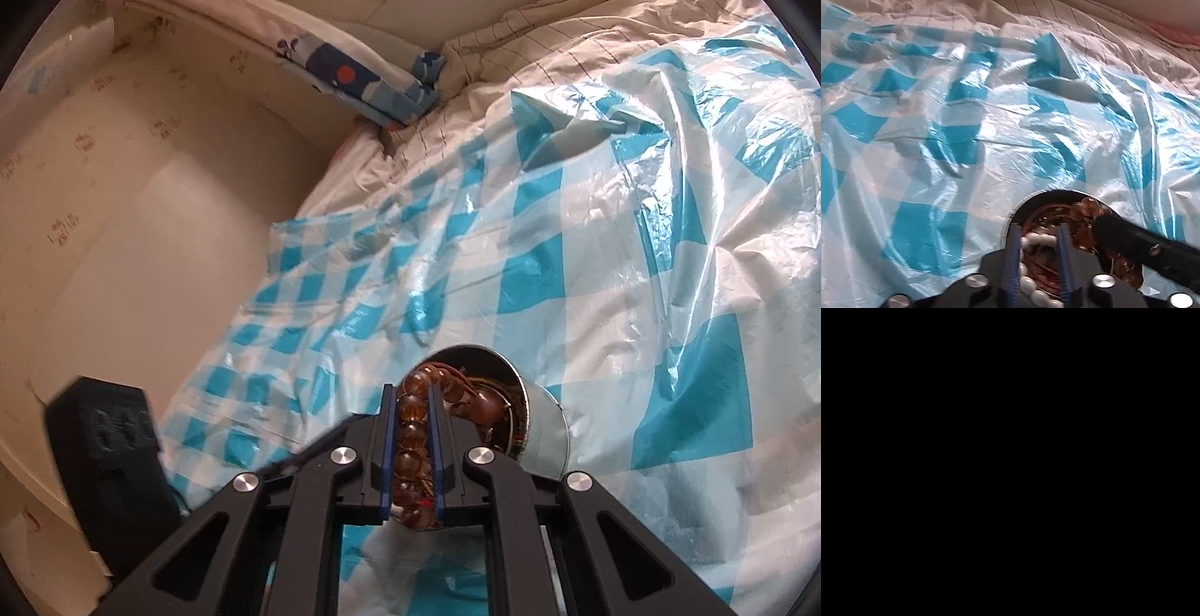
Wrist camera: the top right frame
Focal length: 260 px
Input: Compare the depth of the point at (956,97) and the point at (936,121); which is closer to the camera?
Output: the point at (936,121)
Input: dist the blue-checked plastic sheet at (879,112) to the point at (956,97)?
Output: approx. 10.2 centimeters
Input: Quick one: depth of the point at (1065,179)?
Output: approx. 25.0 centimeters
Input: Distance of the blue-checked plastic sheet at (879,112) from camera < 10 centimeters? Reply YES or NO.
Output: NO
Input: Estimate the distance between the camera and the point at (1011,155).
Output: approx. 25.4 centimeters
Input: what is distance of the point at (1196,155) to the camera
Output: approx. 29.8 centimeters
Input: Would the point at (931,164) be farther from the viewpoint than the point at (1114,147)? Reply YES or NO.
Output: NO
